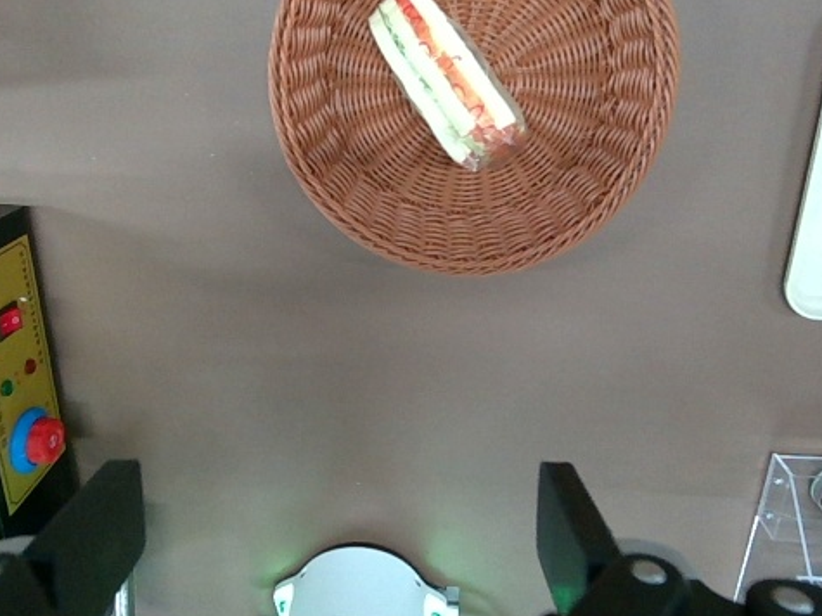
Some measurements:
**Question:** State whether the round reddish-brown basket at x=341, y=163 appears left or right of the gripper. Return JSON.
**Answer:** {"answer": "left"}

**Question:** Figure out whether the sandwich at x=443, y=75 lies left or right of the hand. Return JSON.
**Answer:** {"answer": "right"}

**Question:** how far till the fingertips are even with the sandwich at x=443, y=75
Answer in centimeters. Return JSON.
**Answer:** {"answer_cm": 30.1}

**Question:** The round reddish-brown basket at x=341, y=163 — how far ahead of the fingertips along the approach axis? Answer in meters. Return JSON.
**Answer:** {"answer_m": 0.396}

